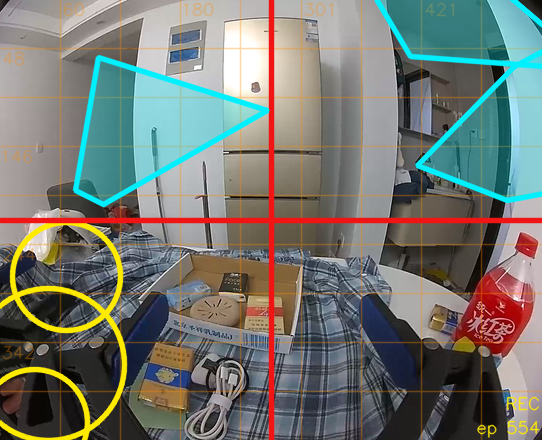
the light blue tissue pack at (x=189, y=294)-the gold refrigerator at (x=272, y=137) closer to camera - The light blue tissue pack.
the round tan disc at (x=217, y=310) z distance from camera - 33.0 cm.
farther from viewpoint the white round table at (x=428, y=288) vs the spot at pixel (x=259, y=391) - The white round table at (x=428, y=288).
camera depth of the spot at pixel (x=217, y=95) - 150.4 cm.
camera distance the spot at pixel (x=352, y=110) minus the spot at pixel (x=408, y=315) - 98.6 cm.
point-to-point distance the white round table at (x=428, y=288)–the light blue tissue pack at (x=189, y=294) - 50.0 cm.
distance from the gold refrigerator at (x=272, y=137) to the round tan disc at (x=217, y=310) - 98.6 cm.
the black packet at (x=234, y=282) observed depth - 39.6 cm.
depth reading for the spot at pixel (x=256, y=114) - 108.9 cm.
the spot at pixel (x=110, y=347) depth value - 5.6 cm.
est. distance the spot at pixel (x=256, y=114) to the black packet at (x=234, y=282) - 96.0 cm.
